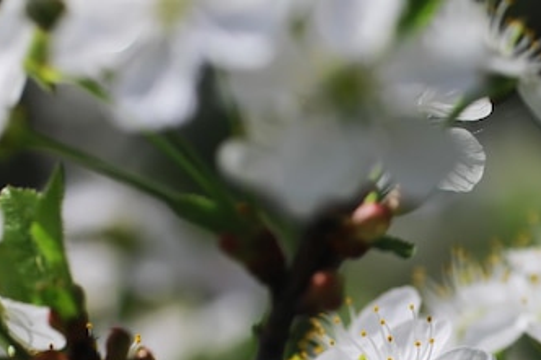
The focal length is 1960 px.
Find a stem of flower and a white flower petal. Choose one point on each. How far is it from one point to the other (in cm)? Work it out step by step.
Stem of flower: pixel (98, 165), depth ≈ 20.3 cm
White flower petal: pixel (155, 85), depth ≈ 19.0 cm
Difference in the image plane ≈ 1.1 cm
Depth difference = 20.3 - 19.0 = 1.3 cm
Straight-line distance = √(difference in the image plane² + depth difference²) = √(1.1² + 1.3²) = 1.7 cm
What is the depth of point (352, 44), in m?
0.186
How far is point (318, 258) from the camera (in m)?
0.200
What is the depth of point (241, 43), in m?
0.184
